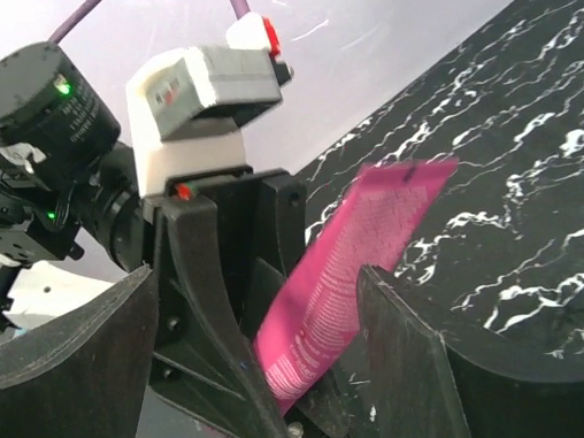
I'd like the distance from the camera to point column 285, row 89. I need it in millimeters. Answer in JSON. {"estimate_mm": 738}
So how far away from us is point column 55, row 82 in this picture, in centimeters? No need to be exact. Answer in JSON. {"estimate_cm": 22}
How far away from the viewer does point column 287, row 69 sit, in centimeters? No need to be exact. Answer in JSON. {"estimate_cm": 22}
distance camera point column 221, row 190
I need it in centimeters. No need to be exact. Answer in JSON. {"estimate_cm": 22}
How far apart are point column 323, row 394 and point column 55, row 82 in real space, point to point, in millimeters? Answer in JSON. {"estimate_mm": 186}
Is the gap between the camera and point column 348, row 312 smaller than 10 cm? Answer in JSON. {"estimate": false}
